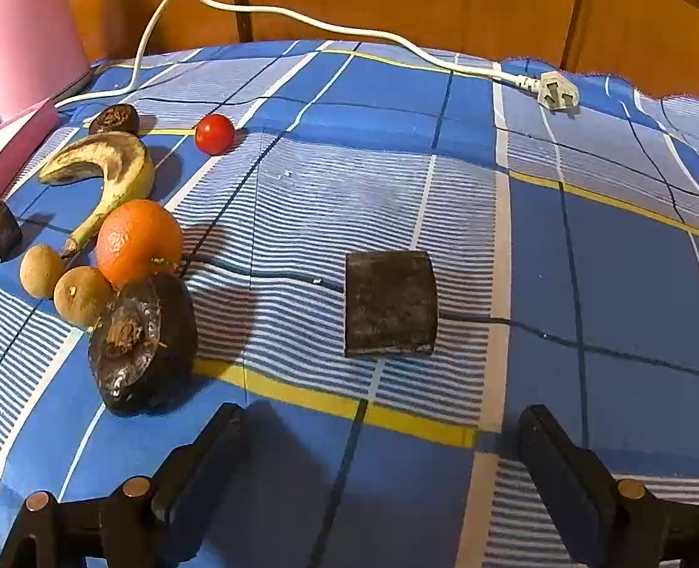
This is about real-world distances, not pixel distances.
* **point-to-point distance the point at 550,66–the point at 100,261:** 435 mm
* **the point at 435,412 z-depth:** 116 mm
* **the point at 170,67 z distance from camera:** 353 mm
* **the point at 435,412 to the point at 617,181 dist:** 199 mm
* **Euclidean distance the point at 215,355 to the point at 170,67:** 382 mm
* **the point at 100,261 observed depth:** 135 mm
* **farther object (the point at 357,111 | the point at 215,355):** the point at 357,111
